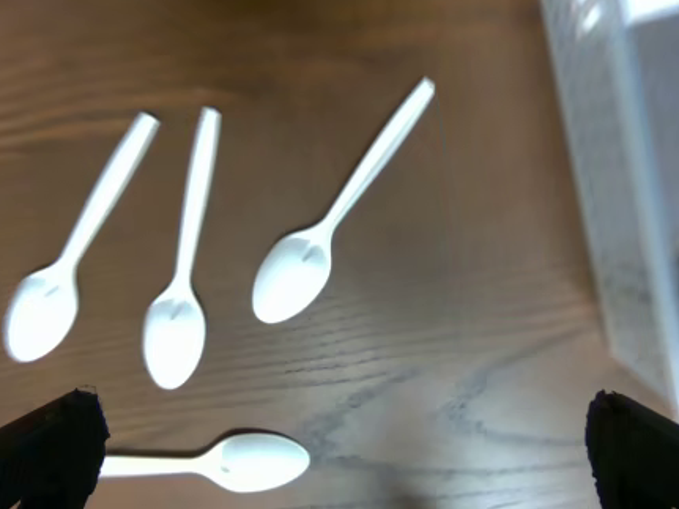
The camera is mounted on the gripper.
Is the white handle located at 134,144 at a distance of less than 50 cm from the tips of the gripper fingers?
Yep.

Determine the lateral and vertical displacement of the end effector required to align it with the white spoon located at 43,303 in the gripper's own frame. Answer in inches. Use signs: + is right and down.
-7.0, 3.8

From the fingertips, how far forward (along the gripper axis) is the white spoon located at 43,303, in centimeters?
18.5

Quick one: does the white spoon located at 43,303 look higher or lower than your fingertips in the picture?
Higher.

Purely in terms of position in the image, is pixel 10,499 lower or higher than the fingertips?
Lower.

